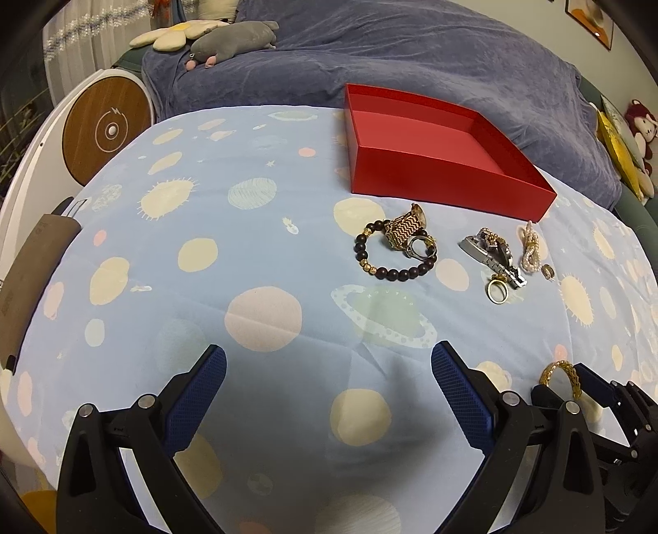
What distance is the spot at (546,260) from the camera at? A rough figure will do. That's 0.20 m.
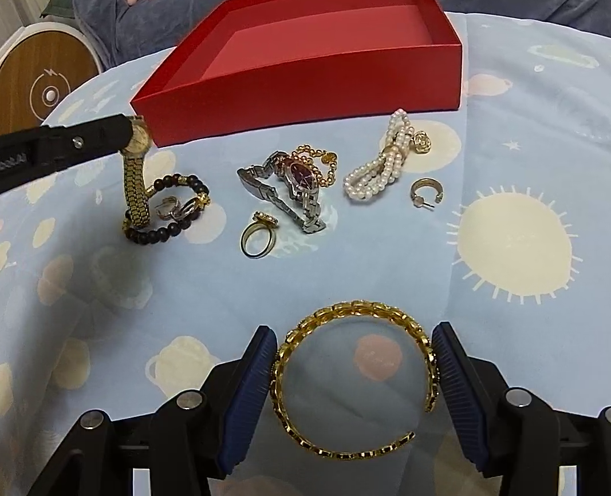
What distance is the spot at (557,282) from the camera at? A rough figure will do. That's 0.13 m.
